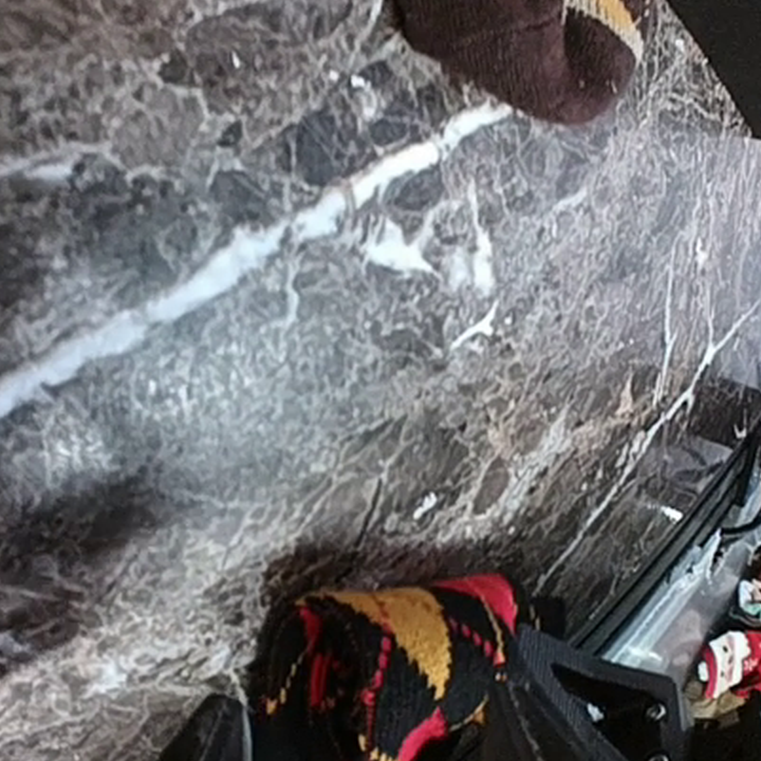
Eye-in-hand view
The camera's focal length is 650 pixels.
Tell me the sideways offset of the sock at (534, 6) relative to the end effector.
Answer: right: 3.3 cm
Please find the distance between the marble at (181, 310) and the gripper's fingertips.
Answer: approx. 7.1 cm
vertical gripper-frame offset to the sock at (534, 6)?
Answer: up: 10.8 cm
